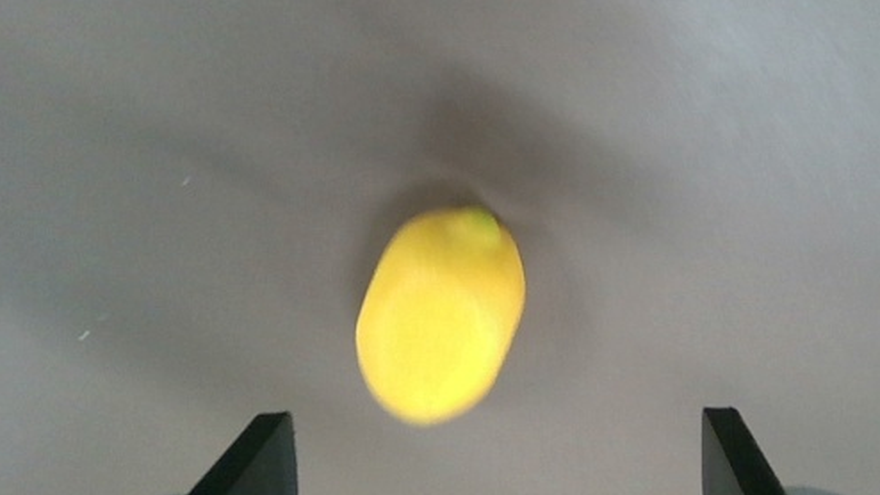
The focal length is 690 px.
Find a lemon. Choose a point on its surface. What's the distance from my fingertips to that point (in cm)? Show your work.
Where the fingertips would meet: at (498, 421), depth ≈ 16.4 cm
Lemon: at (442, 305), depth ≈ 24.4 cm
Forward = object depth − fingertip depth = 24.4 − 16.4 = 8.0 cm
Right of the fingertips ≈ -2.5 cm
Down from the fingertips ≈ -1.2 cm
Total distance = √(forward² + right² + down²) = √(8.0² + (-2.5)² + (-1.2)²) = 8.5 cm
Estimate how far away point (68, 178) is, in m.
0.304
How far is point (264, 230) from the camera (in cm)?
30.3
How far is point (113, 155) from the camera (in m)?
0.299
